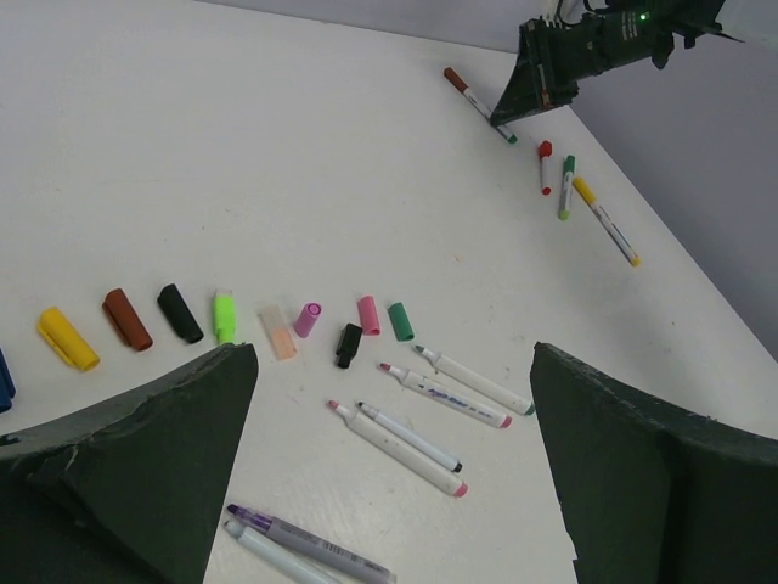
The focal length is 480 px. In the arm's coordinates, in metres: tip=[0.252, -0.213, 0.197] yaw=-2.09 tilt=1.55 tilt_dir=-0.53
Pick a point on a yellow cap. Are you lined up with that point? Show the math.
Yellow cap: at (55, 327)
Spot straight below the gripper: (262, 497)
Gap right in the picture ~ -0.136 m
Gap up in the picture ~ 0.073 m
Picture right, in the arm's axes = (cos(yaw), sin(yaw)) = (cos(-2.09), sin(-2.09)) = (-0.496, -0.868)
Picture up, in the arm's axes = (-sin(yaw), cos(yaw)) = (0.868, -0.496)
Move = gap right * picture right + gap up * picture up = -0.136 * (-0.496, -0.868) + 0.073 * (0.868, -0.496) = (0.131, 0.082) m
New position = tip + move = (0.252, -0.213) + (0.131, 0.082) = (0.383, -0.131) m
Distance to move = sqrt(0.131**2 + 0.082**2) = 0.155 m
Lined up (within 0.02 m)? 0.155 >= 0.02, so no
